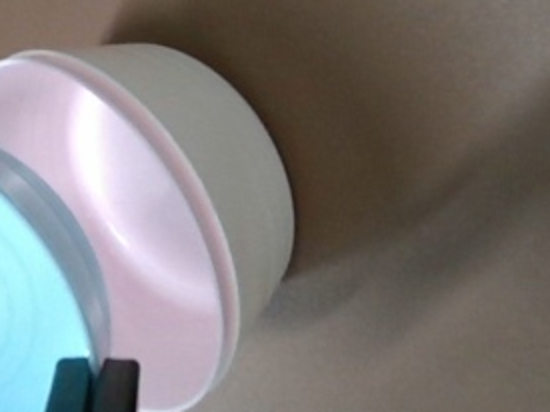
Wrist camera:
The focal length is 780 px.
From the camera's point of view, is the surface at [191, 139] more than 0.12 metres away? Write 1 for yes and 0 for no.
1

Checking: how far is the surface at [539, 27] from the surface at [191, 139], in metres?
about 0.087 metres

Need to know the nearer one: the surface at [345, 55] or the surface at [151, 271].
the surface at [345, 55]

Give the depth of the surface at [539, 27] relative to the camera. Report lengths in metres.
about 0.180 metres

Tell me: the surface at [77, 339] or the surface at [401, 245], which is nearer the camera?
the surface at [77, 339]

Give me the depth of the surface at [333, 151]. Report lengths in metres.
about 0.230 metres

